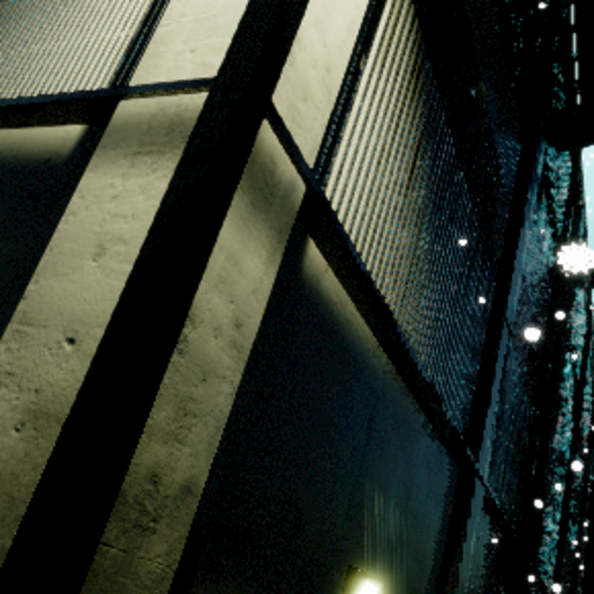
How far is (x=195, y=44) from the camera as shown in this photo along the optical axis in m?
4.01

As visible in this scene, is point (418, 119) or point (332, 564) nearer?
point (332, 564)

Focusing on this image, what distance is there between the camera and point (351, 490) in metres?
6.36

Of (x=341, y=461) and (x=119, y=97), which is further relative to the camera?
(x=341, y=461)

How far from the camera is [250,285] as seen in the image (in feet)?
12.8

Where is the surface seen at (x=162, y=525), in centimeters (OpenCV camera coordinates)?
(-70, 115, 334)

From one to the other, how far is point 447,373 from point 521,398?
631 centimetres

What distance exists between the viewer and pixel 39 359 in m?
3.22

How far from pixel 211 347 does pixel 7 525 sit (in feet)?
4.41

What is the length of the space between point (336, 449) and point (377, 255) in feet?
5.97

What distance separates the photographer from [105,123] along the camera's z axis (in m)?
4.33

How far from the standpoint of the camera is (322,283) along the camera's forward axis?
210 inches

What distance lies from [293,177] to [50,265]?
5.40 feet

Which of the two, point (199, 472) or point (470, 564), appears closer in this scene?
point (199, 472)

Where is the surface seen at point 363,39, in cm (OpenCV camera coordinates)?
(53, -217, 558)

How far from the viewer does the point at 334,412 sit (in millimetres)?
5821

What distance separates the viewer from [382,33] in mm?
5944

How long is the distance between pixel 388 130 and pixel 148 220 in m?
3.52

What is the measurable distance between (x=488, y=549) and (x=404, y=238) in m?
8.09

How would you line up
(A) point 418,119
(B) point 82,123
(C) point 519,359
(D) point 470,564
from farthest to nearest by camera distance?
(C) point 519,359, (D) point 470,564, (A) point 418,119, (B) point 82,123

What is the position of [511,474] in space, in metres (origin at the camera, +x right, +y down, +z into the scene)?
(4.11, 3.49, 14.47)

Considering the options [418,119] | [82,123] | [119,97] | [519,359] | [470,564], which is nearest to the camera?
[119,97]

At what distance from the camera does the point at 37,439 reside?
299 cm
